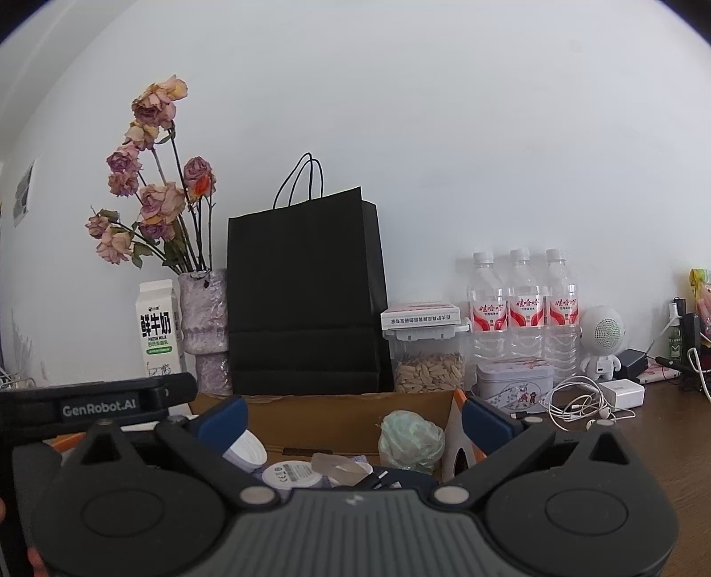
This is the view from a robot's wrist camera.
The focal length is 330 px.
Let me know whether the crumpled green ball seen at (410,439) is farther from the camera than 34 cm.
No.
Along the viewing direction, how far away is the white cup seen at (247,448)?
Looks like 22.2 cm.
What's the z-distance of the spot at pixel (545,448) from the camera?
The spot at pixel (545,448) sits about 7.3 cm away.
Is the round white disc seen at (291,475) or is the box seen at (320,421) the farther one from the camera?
It would be the box.
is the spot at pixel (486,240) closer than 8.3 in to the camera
No.
